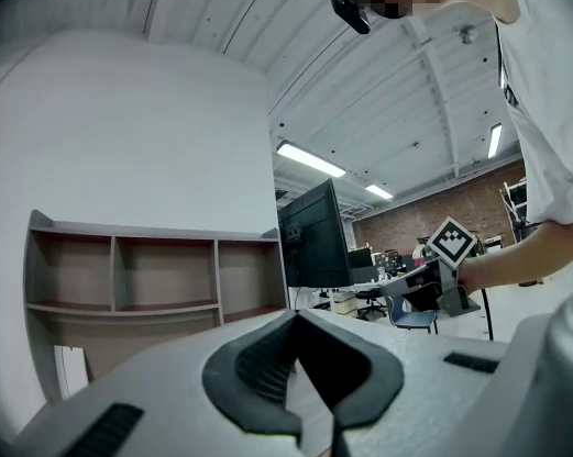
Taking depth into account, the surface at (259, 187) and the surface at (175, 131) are 0.50 meters apart.
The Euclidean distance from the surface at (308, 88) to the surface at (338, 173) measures 1.27 meters.
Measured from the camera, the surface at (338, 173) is 2.38 meters away.
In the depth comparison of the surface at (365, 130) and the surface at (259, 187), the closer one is the surface at (259, 187).
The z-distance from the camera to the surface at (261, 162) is 0.90 meters.
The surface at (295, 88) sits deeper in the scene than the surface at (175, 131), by 0.83 meters.
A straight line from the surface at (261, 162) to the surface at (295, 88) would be 1.28 meters long.
